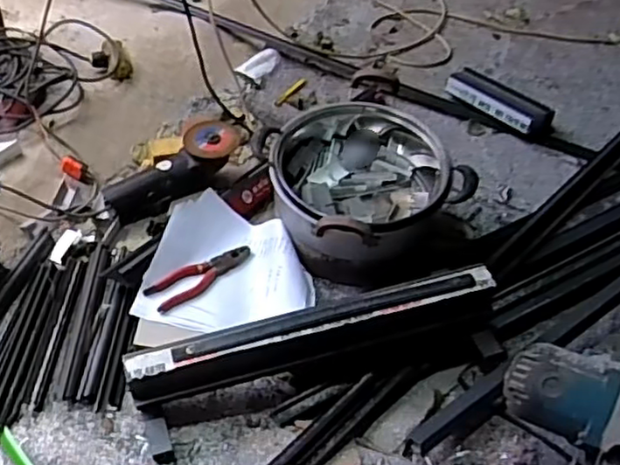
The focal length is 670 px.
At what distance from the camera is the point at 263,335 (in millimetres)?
883

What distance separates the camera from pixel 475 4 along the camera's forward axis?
191.0 centimetres

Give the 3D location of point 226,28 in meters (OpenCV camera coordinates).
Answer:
(-0.212, -0.502, 1.669)

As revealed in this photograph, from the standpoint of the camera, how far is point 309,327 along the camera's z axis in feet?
2.962

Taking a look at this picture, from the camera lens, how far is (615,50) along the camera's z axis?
182.0 centimetres

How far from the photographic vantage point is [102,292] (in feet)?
3.476

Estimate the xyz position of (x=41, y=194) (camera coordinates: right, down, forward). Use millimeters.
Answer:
(-474, -67, 1142)

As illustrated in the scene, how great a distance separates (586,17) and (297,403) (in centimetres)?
146.8

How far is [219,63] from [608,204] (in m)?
0.834

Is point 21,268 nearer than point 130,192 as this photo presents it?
Yes

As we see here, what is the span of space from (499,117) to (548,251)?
378mm

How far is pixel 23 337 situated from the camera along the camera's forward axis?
0.961 metres

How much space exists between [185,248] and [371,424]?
40.3 centimetres

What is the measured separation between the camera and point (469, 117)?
1503mm

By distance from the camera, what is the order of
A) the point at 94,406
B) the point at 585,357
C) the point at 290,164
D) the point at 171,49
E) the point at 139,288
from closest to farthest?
1. the point at 585,357
2. the point at 94,406
3. the point at 139,288
4. the point at 290,164
5. the point at 171,49

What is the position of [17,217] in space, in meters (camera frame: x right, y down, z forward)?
(-0.502, -0.026, 1.102)

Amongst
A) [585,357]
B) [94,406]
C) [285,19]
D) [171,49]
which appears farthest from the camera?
[285,19]

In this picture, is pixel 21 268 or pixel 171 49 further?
pixel 171 49

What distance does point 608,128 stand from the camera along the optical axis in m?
1.556

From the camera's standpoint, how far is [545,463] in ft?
2.950

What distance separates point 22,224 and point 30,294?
147mm

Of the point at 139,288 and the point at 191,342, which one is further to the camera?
the point at 139,288

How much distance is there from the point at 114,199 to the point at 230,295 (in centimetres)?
28.7
